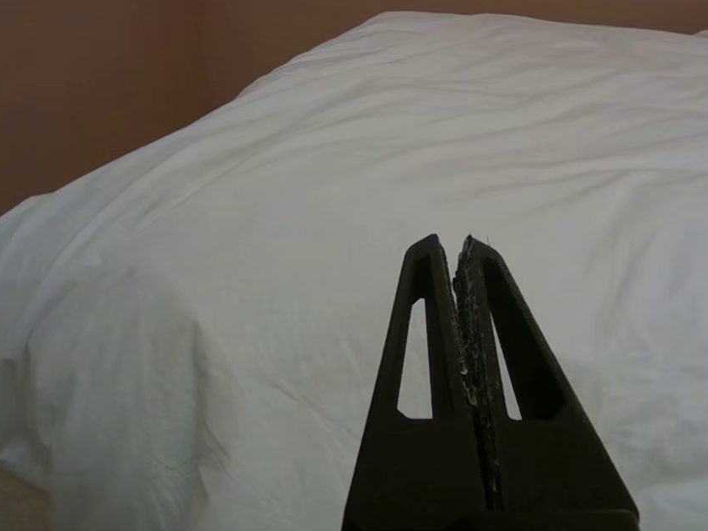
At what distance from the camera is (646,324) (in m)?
0.360

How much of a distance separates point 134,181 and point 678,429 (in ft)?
1.557

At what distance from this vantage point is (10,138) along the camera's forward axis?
54.20 inches

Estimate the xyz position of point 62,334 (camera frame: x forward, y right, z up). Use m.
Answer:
(0.433, -0.215, -0.052)

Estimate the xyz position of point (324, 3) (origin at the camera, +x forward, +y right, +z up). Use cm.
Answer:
(246.4, -12.1, 115.2)

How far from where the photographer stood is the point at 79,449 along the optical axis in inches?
16.57

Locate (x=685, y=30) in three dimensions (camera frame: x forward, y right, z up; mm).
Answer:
(2406, 1544, 1098)

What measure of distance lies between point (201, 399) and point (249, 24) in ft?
8.123

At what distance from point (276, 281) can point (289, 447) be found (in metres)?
0.113

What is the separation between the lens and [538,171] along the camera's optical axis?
1.650 ft

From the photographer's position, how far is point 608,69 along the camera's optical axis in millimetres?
970

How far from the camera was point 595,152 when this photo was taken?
0.560m

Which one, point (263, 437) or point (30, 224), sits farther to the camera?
point (30, 224)

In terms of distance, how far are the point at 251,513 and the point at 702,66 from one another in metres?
1.241

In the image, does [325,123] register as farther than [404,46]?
No

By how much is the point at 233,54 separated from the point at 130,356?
2473 millimetres

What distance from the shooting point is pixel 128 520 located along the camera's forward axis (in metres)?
0.413

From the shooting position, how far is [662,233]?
413 mm

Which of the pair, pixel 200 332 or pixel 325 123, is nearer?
pixel 200 332

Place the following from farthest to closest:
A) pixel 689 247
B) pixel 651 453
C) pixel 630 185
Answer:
pixel 630 185
pixel 689 247
pixel 651 453

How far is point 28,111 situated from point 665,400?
60.76 inches

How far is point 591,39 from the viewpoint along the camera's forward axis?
1416 mm

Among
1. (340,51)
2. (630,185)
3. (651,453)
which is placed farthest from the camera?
(340,51)
